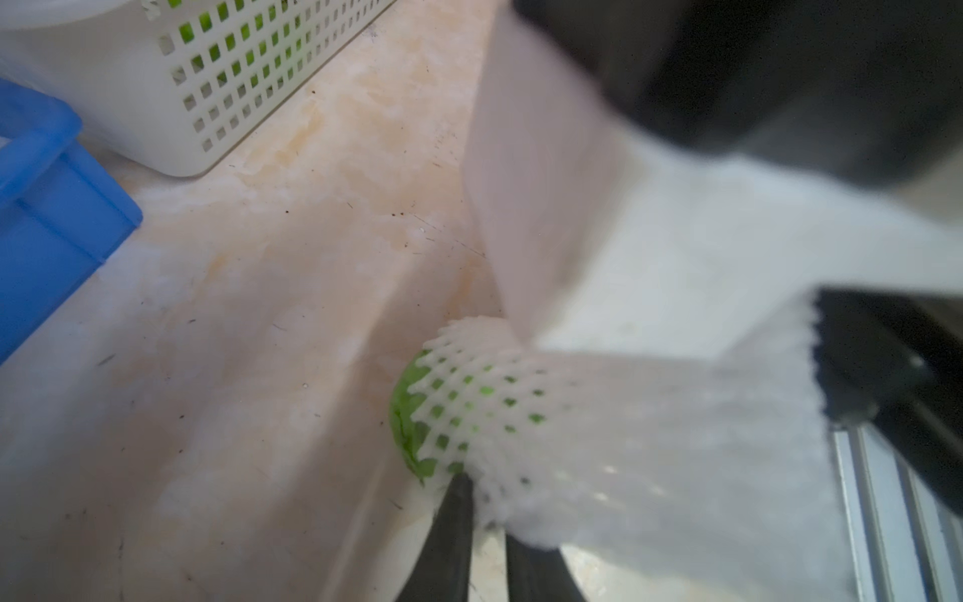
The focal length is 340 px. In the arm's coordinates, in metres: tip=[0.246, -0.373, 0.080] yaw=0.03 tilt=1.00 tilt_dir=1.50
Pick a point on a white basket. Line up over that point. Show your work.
White basket: at (172, 73)
Where the gripper would land: (487, 488)
Error right in the picture ≈ -0.141 m
Error up in the picture ≈ 0.152 m
Picture right, in the arm's axes = (cos(yaw), sin(yaw)) = (cos(0.03), sin(0.03)) = (1.000, 0.030)
Picture up, in the arm's axes = (-sin(yaw), cos(yaw)) = (-0.030, 1.000)
Move = error right × picture right + error up × picture up = -0.141 × (1.000, 0.030) + 0.152 × (-0.030, 1.000) = (-0.146, 0.148) m
Goal = tip + move = (0.246, -0.373) + (-0.146, 0.148) = (0.100, -0.225) m
Distance to move = √((-0.146)² + 0.148²) = 0.208 m
Lined up to begin with (within 0.02 m)? 0.208 ≥ 0.02, so no
